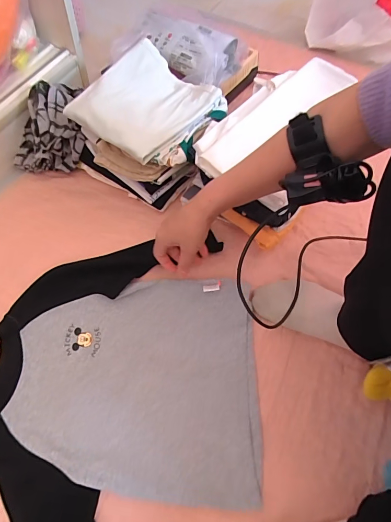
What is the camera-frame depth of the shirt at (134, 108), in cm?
55.6
